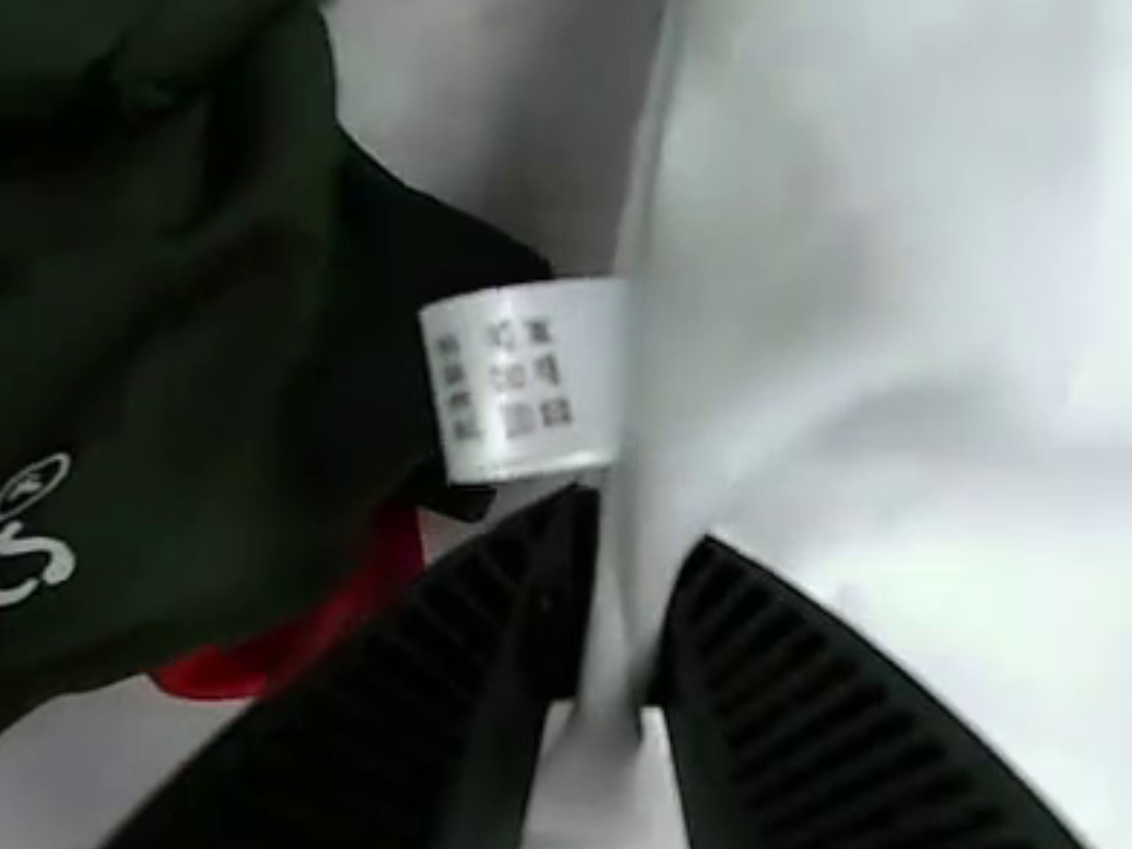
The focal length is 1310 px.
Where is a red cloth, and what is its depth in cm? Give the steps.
Location: (215, 674)
Opposite edges: (190, 698), (420, 534)
Apparent span = sqrt((420 - 190)^2 + (698 - 534)^2) = 282 px
True span ≈ 3.9 cm
Distance from the camera = focal length * true span / apparent span = 1310 * 3.9 / 282 = 18.1 cm
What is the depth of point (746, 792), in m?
0.10
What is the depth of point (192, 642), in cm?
17.6
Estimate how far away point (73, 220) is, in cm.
15.1
